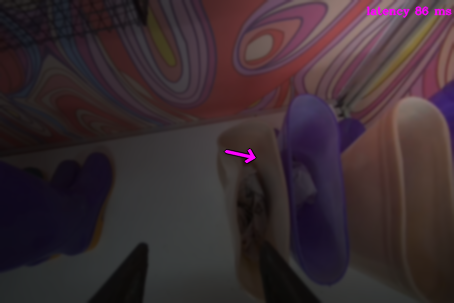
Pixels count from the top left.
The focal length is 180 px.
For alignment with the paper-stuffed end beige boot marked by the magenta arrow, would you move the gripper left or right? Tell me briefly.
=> Pretty sure it's right.
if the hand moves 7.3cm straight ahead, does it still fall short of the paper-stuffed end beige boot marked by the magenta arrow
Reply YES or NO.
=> YES
